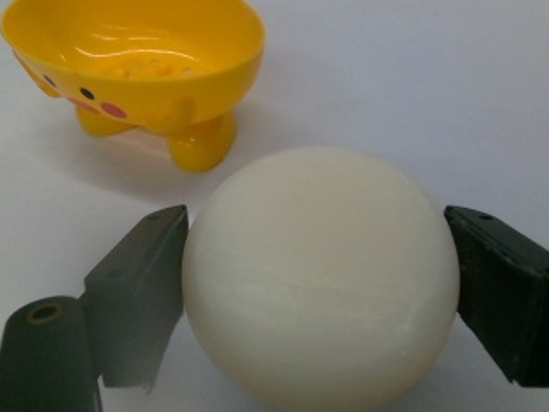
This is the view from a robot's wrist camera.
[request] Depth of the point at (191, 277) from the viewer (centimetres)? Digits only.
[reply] 7.8
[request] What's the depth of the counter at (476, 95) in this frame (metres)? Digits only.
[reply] 0.190
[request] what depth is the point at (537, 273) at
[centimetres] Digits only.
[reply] 6.3
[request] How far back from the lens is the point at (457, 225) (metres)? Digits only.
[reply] 0.084
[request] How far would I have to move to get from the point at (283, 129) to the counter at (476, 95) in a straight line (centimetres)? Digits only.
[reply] 10.1
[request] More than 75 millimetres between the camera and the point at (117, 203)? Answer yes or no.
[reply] yes
